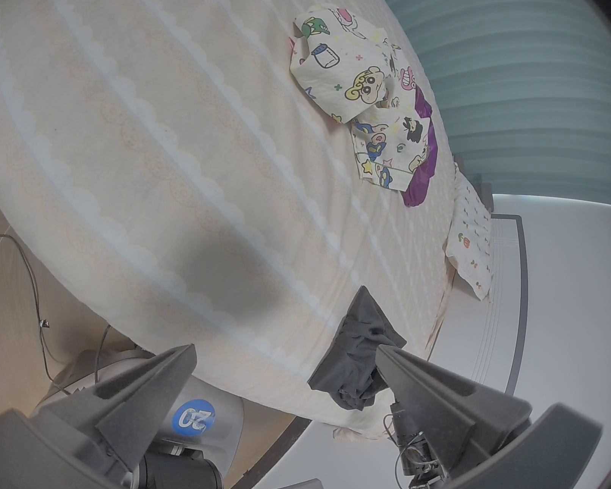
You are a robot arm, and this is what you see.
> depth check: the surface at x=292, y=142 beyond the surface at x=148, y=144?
Yep
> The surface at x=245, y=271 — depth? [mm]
175 mm
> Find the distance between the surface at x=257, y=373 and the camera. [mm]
190 mm
